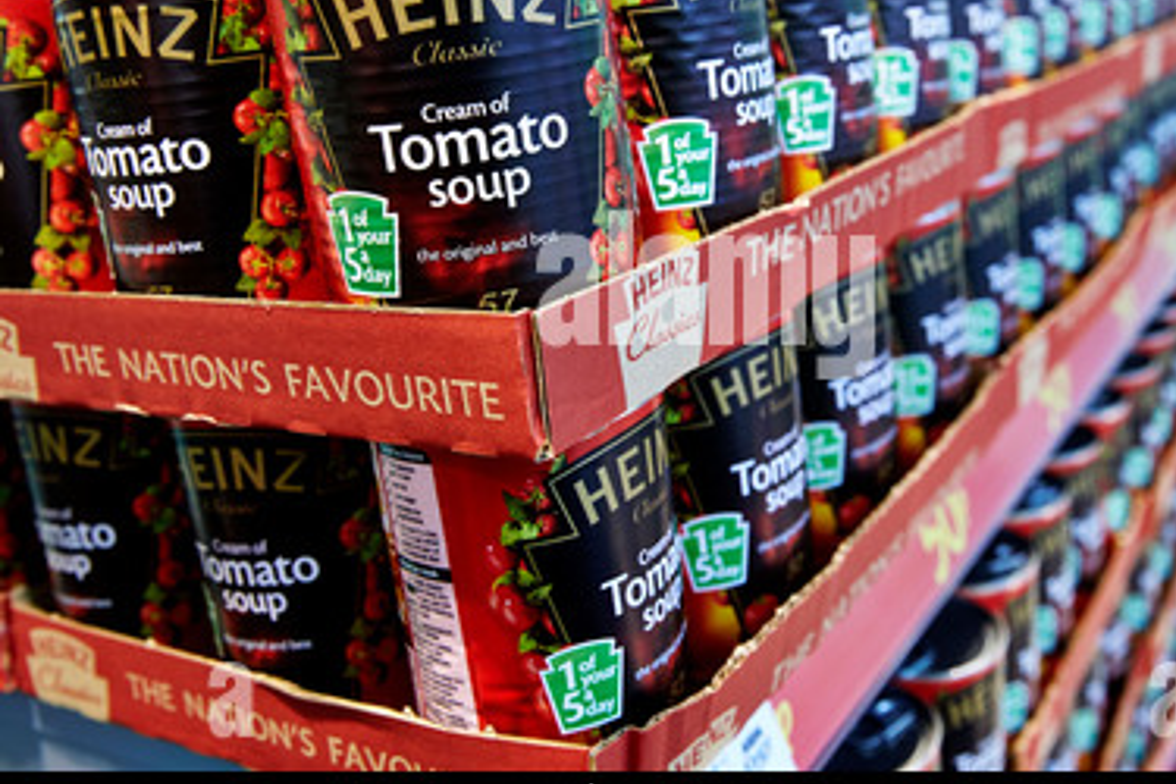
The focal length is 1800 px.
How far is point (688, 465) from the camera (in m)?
0.482
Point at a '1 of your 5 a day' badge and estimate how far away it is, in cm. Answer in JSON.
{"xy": [368, 243], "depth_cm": 39.7}
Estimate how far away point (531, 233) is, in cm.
39.5
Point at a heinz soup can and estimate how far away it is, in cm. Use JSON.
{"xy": [456, 101], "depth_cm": 38.6}
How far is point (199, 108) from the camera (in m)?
0.423
